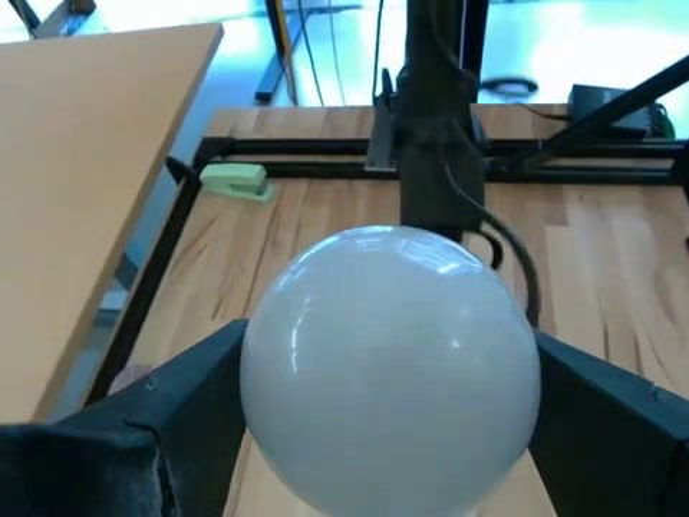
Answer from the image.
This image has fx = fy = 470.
From the camera's point of view, is the surface at (231, 336) or the surface at (260, 148) farther away?
The surface at (260, 148)

Camera distance of the lightbulb at (392, 365)? Say it as you would aloud.
Three inches

What is the true 3D distance from the surface at (639, 253) to the lightbulb at (392, 365)? Say it as you would aloud.
Twenty-six inches

What is the depth value of the surface at (114, 129)? Say it as you would aloud.
Thirty-one inches

What's the length of the vector from the surface at (114, 129) to the surface at (164, 378)? Say it as you would aloud.
Thirty-three inches

Camera distance of the surface at (361, 303)? Say it as you would aloud.
Three inches

